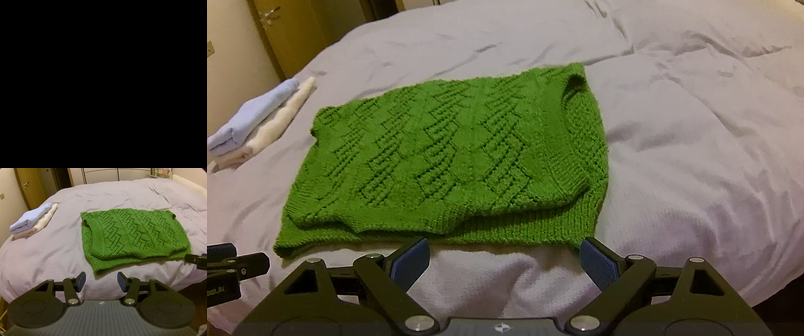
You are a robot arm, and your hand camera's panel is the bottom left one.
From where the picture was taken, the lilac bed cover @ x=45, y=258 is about 27.9 centimeters away.
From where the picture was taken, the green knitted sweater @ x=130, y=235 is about 28.2 centimeters away.
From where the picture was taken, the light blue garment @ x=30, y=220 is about 35.9 centimeters away.
